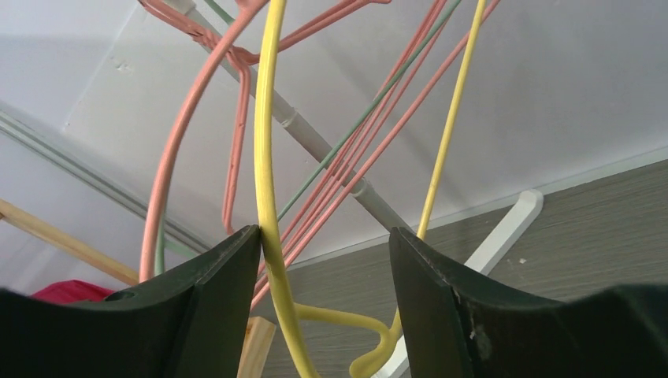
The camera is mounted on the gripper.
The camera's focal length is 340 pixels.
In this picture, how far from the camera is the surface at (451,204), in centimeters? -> 62.0 cm
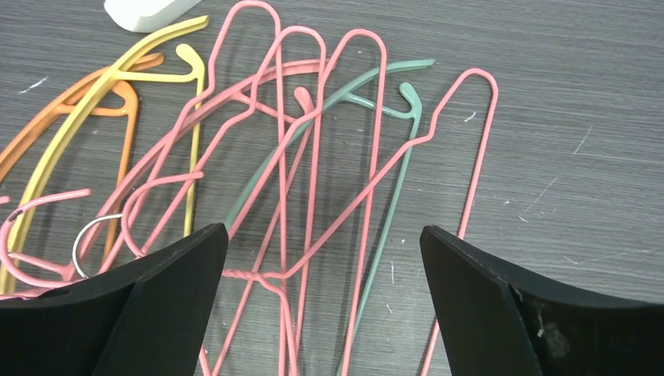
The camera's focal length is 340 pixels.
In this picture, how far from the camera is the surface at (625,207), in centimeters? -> 26.3 cm
